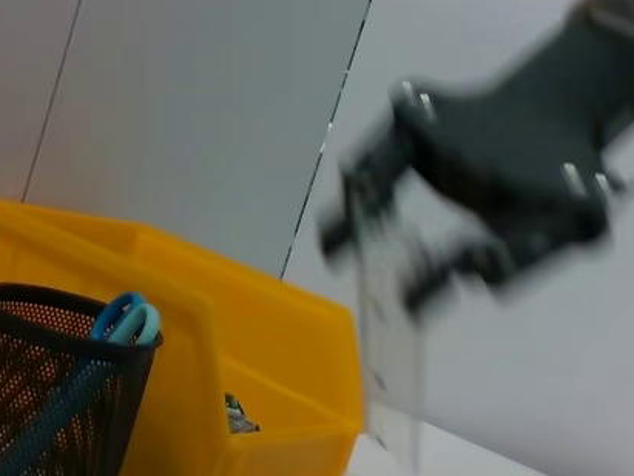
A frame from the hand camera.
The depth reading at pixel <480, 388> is 87.8 cm.
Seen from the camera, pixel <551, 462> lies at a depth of 85.3 cm.
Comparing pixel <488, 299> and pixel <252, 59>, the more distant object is pixel <488, 299>.
